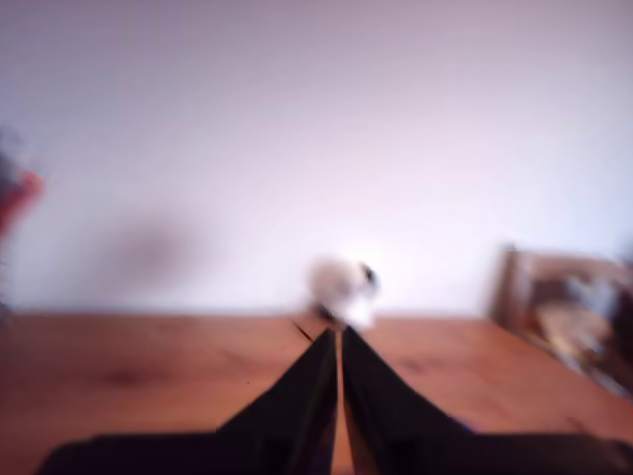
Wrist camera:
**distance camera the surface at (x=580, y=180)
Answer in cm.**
101 cm

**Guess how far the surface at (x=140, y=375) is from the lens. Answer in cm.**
60 cm

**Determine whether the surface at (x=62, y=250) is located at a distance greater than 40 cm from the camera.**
yes

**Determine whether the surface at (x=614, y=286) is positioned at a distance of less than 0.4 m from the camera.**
no

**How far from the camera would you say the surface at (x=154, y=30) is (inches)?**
27 in

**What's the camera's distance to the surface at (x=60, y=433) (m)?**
0.47 m

